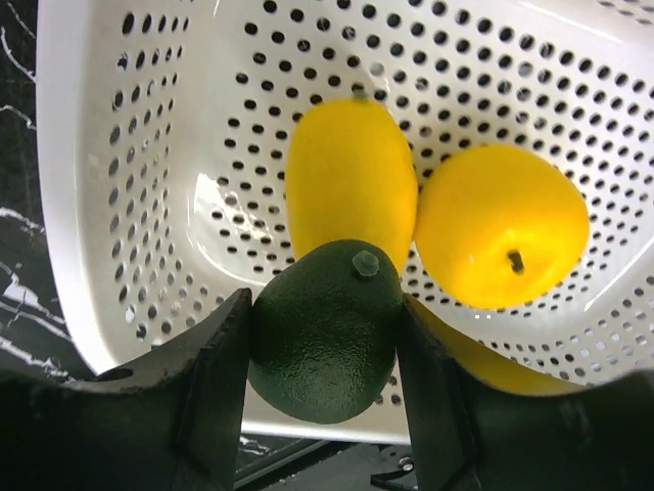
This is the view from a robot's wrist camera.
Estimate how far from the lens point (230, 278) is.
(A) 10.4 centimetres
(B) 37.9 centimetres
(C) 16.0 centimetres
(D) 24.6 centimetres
(D) 24.6 centimetres
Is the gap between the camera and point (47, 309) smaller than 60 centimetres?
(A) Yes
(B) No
(A) Yes
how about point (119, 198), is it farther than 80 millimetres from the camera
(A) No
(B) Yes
(B) Yes
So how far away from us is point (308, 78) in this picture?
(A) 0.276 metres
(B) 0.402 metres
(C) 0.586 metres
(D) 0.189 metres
(D) 0.189 metres
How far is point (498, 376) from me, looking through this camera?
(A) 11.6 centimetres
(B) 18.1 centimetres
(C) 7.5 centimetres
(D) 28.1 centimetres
(C) 7.5 centimetres
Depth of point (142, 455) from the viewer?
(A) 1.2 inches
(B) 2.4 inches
(B) 2.4 inches
